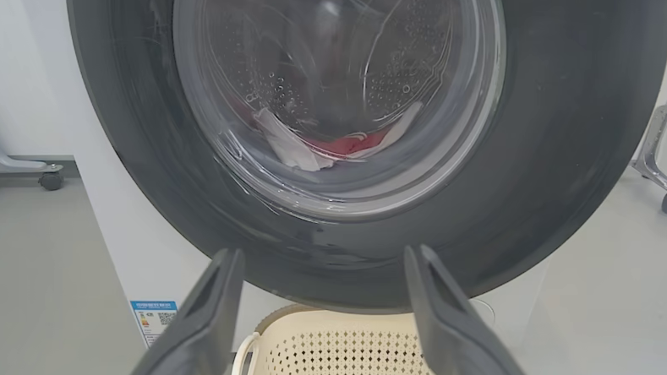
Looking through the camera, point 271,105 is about 44.1 cm away.
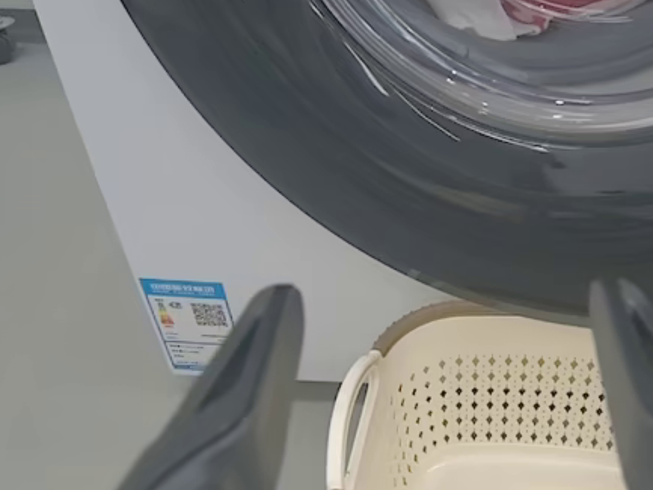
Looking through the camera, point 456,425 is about 50.5 cm away.
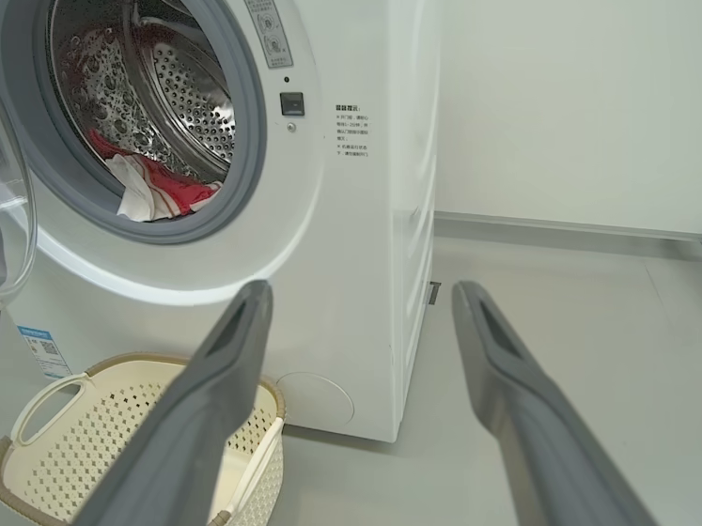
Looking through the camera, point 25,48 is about 43.8 cm away.
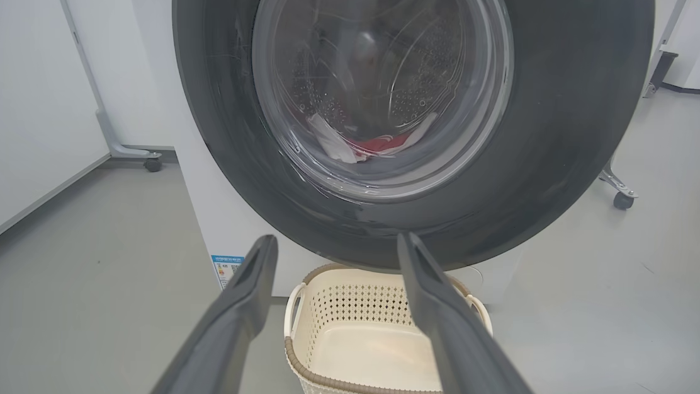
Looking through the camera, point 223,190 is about 43.6 cm away.
